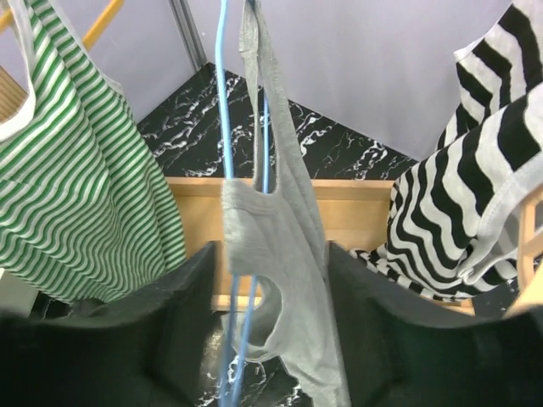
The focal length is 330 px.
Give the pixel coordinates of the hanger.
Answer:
(225, 102)

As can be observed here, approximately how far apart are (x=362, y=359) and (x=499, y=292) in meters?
0.576

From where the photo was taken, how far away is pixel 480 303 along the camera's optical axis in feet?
1.768

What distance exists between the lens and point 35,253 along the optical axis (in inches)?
12.71

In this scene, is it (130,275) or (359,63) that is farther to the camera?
(359,63)

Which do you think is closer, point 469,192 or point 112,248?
point 469,192

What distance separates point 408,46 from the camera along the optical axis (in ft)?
1.676

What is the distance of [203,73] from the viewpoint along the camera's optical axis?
86.3 centimetres

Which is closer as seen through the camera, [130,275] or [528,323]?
[528,323]

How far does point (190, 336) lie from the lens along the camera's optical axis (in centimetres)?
10.4

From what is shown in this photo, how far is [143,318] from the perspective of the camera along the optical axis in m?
0.070

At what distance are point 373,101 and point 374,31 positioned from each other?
13.8 centimetres

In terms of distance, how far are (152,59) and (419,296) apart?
848 mm

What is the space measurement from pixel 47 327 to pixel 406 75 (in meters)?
0.613

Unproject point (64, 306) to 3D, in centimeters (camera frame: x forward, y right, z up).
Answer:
(59.4, -38.1, -18.0)

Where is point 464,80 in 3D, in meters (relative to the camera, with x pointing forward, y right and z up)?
(0.397, 0.229, 0.153)

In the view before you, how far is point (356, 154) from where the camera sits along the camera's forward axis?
699 millimetres

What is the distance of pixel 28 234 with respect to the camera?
0.295 m
